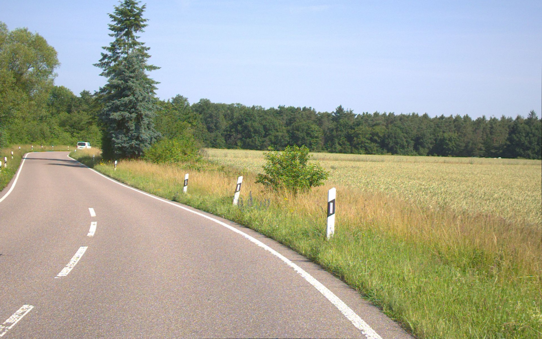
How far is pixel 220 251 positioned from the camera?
15122 millimetres

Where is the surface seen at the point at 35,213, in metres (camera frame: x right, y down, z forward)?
(-6.11, 1.22, 25.25)

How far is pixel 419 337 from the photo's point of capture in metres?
8.10

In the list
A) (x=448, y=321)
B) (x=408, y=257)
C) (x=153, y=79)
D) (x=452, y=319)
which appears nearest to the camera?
(x=448, y=321)

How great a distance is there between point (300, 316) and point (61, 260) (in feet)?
19.4

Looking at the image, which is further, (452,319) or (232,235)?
(232,235)

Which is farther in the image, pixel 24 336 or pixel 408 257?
pixel 408 257

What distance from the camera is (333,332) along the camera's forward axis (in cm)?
822

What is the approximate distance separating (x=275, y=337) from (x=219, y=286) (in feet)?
10.6

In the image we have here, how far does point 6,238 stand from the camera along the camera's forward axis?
17708mm

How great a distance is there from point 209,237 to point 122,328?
9.08 m

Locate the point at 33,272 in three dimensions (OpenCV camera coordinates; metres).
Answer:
(-3.07, 1.38, 12.61)

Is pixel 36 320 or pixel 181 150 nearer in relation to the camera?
pixel 36 320

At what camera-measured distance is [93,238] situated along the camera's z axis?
17536mm

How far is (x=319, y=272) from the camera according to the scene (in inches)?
486

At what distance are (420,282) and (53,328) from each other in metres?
4.21

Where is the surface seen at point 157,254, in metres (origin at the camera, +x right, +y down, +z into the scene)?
(-1.70, 1.34, 14.69)

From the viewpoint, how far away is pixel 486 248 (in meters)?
13.7

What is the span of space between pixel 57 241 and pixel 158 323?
849 cm

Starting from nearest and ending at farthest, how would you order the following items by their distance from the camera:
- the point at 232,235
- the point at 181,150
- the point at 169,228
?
the point at 232,235 < the point at 169,228 < the point at 181,150

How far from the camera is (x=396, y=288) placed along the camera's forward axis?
32.7ft

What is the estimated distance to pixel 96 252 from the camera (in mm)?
15000

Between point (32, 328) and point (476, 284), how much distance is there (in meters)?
4.75
